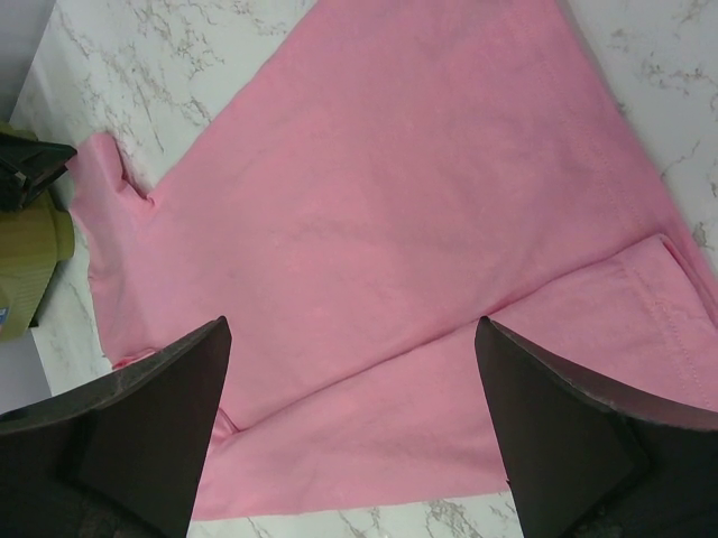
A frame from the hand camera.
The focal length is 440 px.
<question>How distant is the pink cloth at x=430, y=167 from the gripper fingertips?</question>
<answer>Approximately 16 cm</answer>
